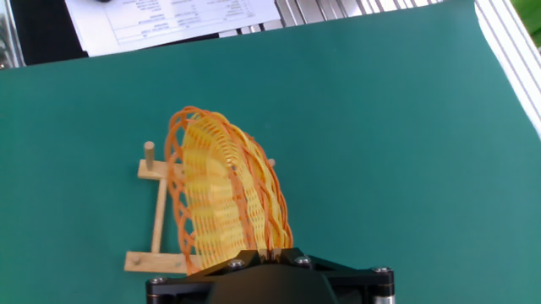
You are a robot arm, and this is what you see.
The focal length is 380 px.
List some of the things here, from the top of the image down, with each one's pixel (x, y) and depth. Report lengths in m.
- white paper sheet: [114, 26], 0.539 m
- wooden rack: [154, 261], 0.445 m

